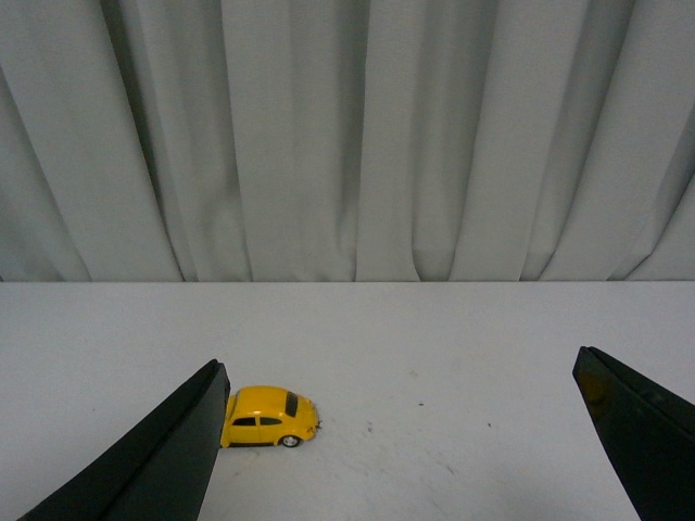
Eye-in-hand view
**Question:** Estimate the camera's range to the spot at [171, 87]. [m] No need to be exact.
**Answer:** 0.42 meters, roughly.

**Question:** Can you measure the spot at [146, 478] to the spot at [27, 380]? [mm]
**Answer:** 504 millimeters or so.

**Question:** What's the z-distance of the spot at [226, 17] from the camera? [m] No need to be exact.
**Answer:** The spot at [226, 17] sits about 0.38 meters away.

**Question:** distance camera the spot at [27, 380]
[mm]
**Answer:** 459 millimeters, roughly.

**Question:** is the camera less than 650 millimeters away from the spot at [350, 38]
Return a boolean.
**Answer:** true

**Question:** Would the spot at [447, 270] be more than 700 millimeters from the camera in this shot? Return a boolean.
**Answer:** false

